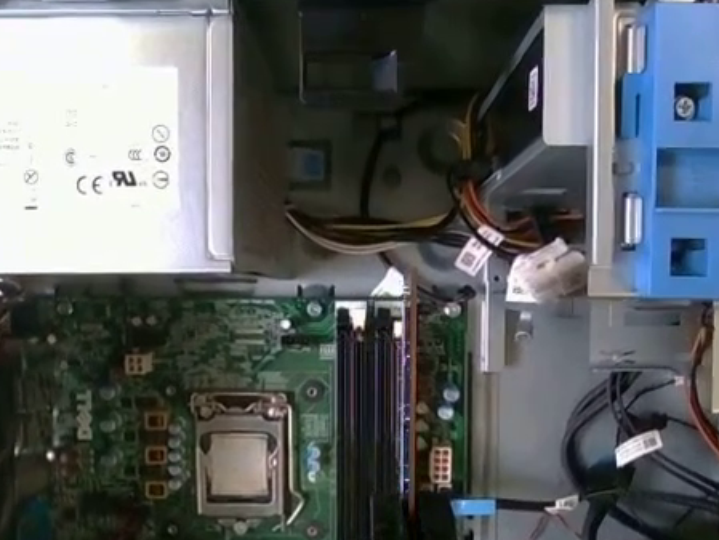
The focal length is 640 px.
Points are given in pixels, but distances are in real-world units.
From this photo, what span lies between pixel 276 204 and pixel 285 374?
0.097 meters

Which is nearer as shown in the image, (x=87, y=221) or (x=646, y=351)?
(x=87, y=221)

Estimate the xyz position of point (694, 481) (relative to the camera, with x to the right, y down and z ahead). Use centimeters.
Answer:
(16.7, 10.5, 30.5)

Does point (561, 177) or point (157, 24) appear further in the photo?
point (561, 177)

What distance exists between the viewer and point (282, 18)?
0.210 m

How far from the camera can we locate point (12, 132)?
0.628ft

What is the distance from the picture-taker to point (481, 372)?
34.0 cm

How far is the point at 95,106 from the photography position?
192 mm

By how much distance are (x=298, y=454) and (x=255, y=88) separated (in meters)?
0.189

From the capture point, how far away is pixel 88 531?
329mm

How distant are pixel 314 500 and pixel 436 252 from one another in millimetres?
148

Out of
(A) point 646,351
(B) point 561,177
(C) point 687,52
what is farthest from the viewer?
(A) point 646,351

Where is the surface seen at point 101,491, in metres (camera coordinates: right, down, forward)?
(-0.139, 0.118, 0.330)

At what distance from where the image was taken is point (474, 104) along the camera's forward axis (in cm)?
30.7

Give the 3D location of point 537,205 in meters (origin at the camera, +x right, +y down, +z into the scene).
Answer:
(0.087, -0.031, 0.314)

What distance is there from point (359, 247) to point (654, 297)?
174 mm

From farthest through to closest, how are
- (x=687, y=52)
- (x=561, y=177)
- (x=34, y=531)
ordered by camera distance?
(x=34, y=531)
(x=561, y=177)
(x=687, y=52)

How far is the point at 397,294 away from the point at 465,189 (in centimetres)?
6.9

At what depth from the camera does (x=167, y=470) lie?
32.9cm

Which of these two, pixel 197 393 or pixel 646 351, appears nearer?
pixel 646 351

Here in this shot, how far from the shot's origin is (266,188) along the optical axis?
25.5 centimetres

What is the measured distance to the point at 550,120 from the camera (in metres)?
0.189

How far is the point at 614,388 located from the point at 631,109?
0.182 metres
